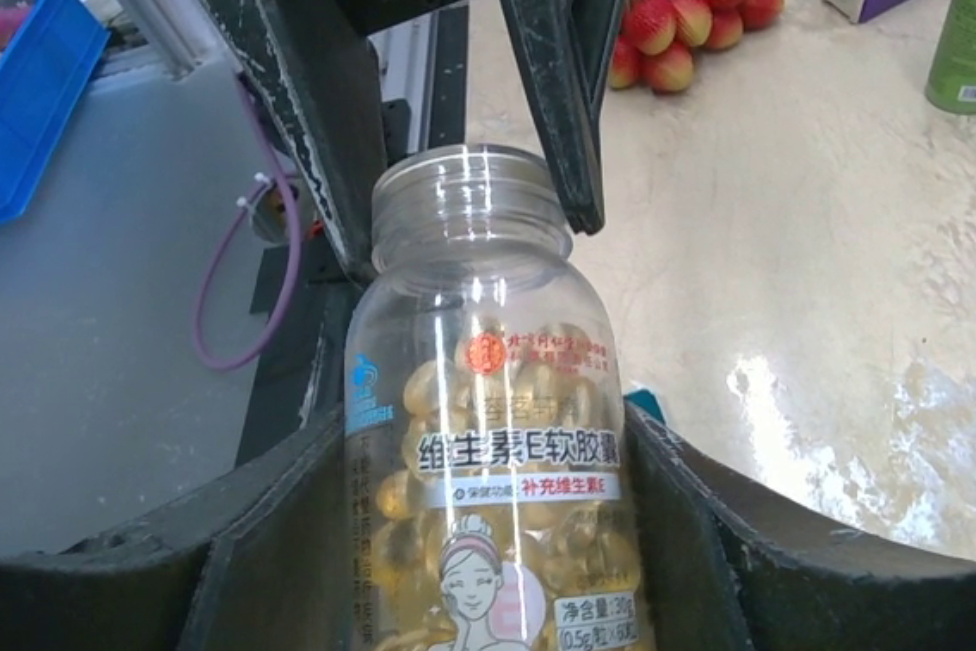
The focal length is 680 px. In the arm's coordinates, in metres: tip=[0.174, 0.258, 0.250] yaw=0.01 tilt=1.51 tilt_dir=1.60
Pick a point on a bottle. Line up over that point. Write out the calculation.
Bottle: at (501, 615)
Spot straight below the gripper: (484, 415)
Offset right in the picture ≈ 0.012 m
Offset up in the picture ≈ -0.050 m
Picture right, in the arm's axes = (cos(yaw), sin(yaw)) = (cos(0.01), sin(0.01)) = (1.000, 0.010)
Picture up, in the arm's axes = (-sin(yaw), cos(yaw)) = (-0.010, 1.000)
Move = offset right · picture right + offset up · picture up = 0.012 · (1.000, 0.010) + (-0.050) · (-0.010, 1.000) = (0.013, -0.050) m
New position = tip + move = (0.174, 0.258) + (0.013, -0.050) = (0.187, 0.208) m
Distance to move = √(0.013² + (-0.050)²) = 0.052 m
Lined up already (within 0.02 m)? 0.052 ≥ 0.02, so no
